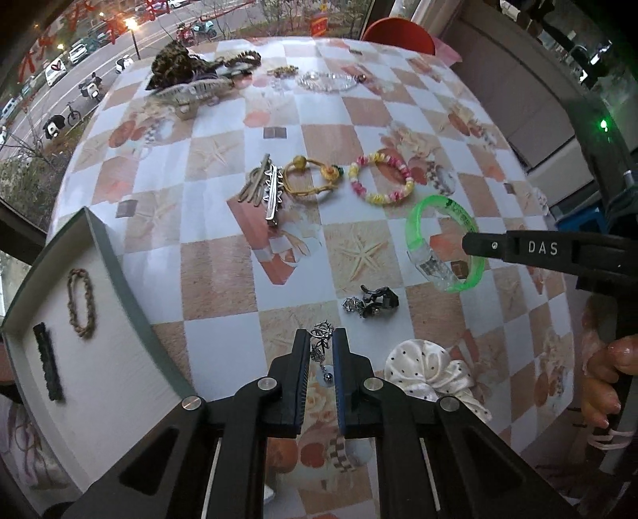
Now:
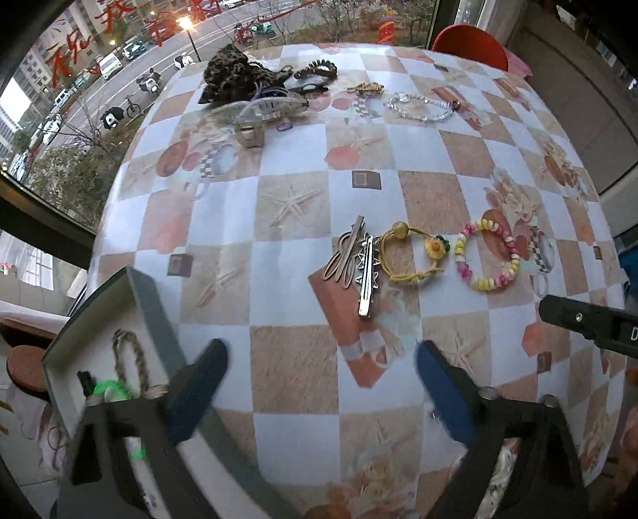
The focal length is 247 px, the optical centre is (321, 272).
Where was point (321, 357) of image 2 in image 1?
[238, 261]
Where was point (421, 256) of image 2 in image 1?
[318, 180]
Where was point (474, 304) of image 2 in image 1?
[372, 215]
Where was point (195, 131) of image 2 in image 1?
[142, 112]
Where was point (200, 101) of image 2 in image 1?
[147, 88]
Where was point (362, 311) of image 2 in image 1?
[268, 217]
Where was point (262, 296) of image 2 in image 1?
[190, 219]
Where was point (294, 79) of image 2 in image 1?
[225, 67]
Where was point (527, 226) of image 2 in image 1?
[423, 161]
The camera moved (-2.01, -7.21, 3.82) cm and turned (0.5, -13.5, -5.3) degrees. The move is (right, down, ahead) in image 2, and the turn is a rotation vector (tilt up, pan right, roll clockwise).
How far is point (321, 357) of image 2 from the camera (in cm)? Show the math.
Same point in image 1: (238, 261)
Lens distortion: small
With the camera's turn undone = (238, 261) rotated by (-0.5, 13.5, 5.3) degrees = (300, 259)
Disparity in y = 259 - 357 = -98 px
Pixels from centre = 259 - 272 = -13 px
Depth = (focal length * move down - pixels from centre * move ahead) / disparity = (247 * (-7.21) - (-13) * 3.82) / (-98) = (-1780.87 - (-49.66)) / (-98) = -1731.21 / (-98) = 17.7 cm
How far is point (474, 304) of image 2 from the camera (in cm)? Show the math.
Same point in image 1: (372, 215)
Lens distortion: too large to triangulate
Estimated depth: about 17.2 cm
